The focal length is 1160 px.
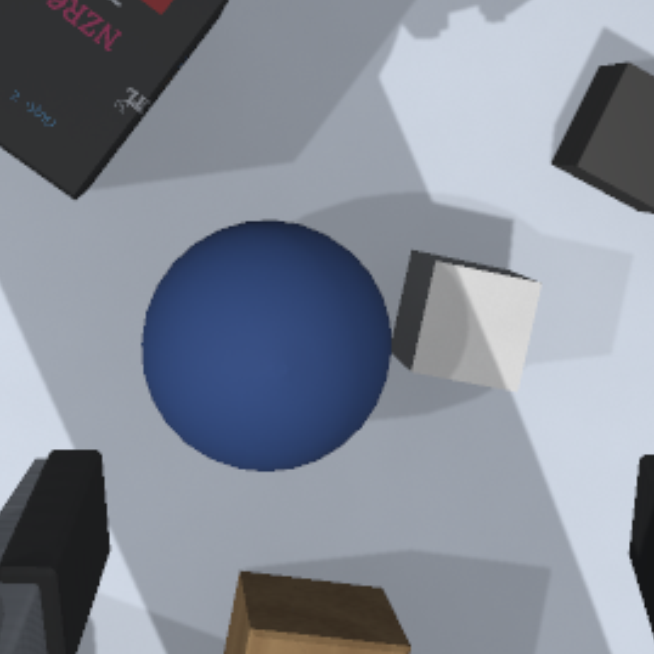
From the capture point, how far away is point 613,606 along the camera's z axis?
29.1 cm

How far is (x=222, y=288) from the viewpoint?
220 mm

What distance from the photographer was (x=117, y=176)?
0.842ft

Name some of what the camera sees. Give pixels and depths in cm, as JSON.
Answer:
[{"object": "ball", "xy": [266, 346], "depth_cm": 21.6}, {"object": "block", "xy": [465, 322], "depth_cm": 24.8}]

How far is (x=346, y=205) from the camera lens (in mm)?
265

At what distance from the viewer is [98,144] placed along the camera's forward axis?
0.713 feet

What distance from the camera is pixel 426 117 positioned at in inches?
10.40

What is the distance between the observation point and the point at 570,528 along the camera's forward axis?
286mm
